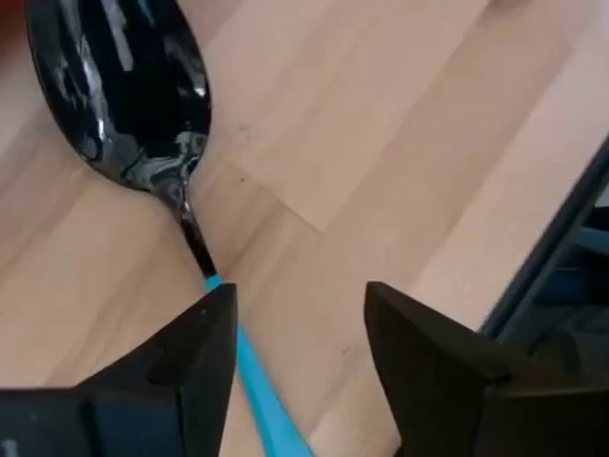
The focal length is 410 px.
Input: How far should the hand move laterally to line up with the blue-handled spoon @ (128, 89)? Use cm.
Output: left 4.3 centimeters
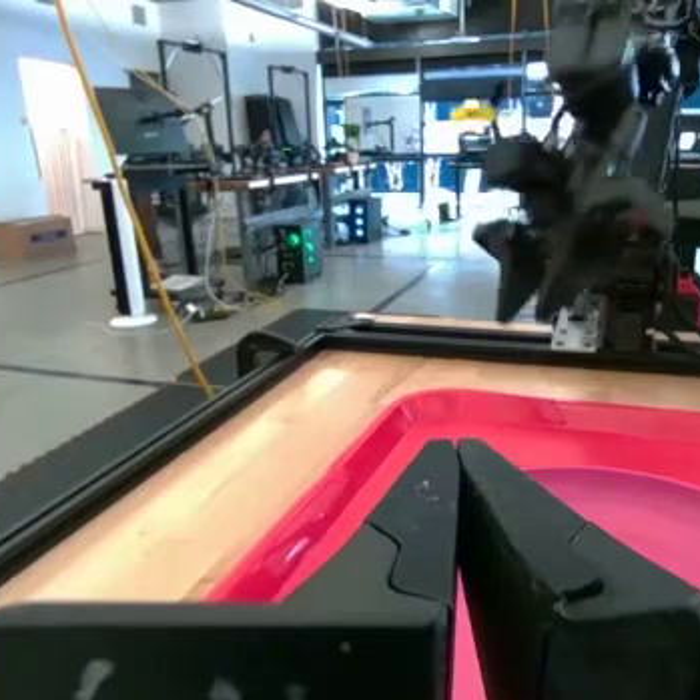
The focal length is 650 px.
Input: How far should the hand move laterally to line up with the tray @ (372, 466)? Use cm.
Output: left 3.1 centimeters
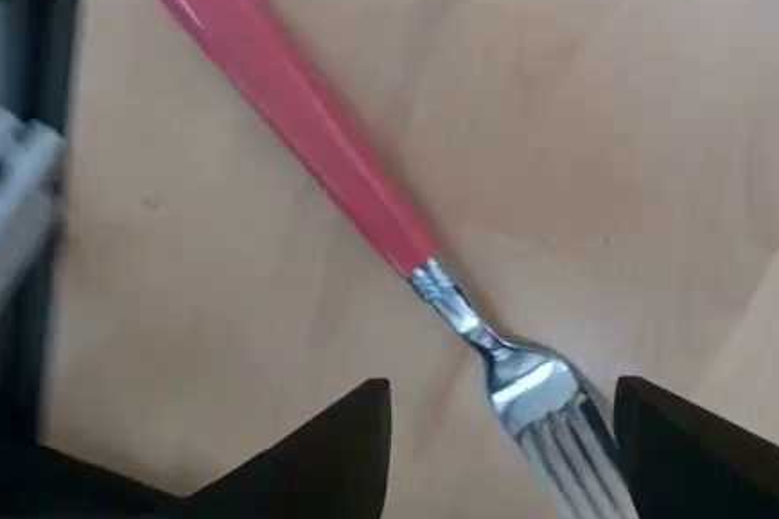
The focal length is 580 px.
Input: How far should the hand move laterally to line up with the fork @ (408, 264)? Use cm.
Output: left 2.1 centimeters
